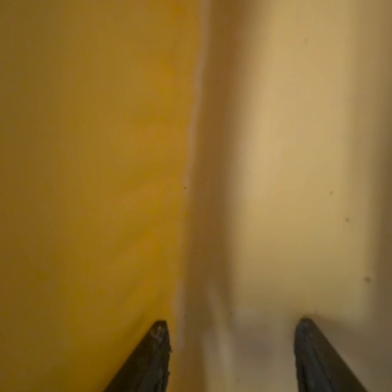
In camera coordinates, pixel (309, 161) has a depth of 0.080m.
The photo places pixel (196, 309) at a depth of 0.105m.
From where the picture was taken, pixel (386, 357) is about 0.085m away.
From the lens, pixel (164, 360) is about 0.093m away.
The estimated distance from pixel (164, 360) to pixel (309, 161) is 0.082m.
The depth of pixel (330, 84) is 0.073m.
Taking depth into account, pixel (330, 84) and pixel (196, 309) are 0.091m apart.
